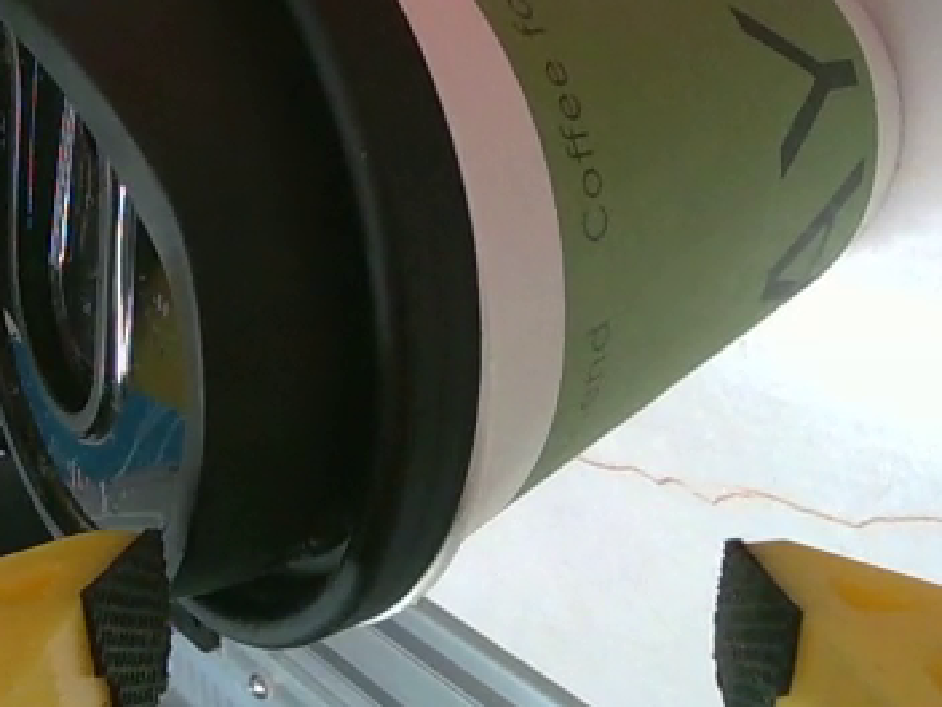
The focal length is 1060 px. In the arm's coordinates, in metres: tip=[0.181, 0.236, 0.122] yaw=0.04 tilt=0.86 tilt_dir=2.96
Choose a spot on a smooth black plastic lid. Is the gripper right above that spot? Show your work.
Smooth black plastic lid: at (204, 28)
Where the gripper would land: (462, 574)
Error right in the picture ~ -0.022 m
Error up in the picture ~ 0.048 m
Picture right, in the arm's axes = (cos(yaw), sin(yaw)) = (cos(0.04), sin(0.04)) = (0.999, 0.040)
Picture up, in the arm's axes = (-sin(yaw), cos(yaw)) = (-0.040, 0.999)
Move = error right * picture right + error up * picture up = -0.022 * (0.999, 0.040) + 0.048 * (-0.040, 0.999) = (-0.024, 0.047) m
New position = tip + move = (0.181, 0.236) + (-0.024, 0.047) = (0.157, 0.283) m
Length of the move = sqrt((-0.024)**2 + 0.047**2) = 0.053 m
Lined up (within 0.02 m)? 0.053 >= 0.02, so no
